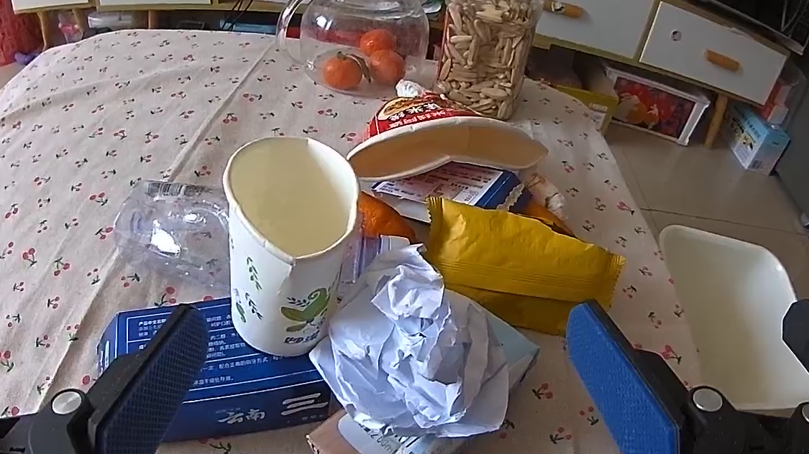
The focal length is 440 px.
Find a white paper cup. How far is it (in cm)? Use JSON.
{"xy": [290, 191], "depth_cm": 17.3}
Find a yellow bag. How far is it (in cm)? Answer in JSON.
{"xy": [526, 272], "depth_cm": 25.0}
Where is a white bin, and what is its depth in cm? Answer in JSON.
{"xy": [733, 288], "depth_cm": 44.1}
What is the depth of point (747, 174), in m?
1.015
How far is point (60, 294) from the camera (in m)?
0.232
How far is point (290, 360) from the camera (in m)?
0.194
